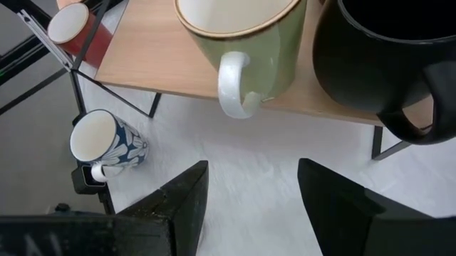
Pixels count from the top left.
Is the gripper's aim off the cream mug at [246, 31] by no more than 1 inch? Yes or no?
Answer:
No
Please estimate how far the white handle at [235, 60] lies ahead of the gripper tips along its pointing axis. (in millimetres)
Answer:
62
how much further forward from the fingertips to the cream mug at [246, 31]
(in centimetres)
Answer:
5.3
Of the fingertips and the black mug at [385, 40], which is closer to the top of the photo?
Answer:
The black mug at [385, 40]
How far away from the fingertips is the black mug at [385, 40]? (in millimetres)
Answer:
104
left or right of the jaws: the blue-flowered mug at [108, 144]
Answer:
left
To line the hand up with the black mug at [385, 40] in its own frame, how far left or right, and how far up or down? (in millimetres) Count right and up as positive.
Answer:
(76, 58)
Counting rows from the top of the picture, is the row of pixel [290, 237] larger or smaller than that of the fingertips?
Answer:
Larger
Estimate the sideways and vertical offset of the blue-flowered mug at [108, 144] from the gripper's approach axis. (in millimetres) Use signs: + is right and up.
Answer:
(-185, -81)
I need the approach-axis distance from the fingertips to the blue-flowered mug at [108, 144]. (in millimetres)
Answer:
208
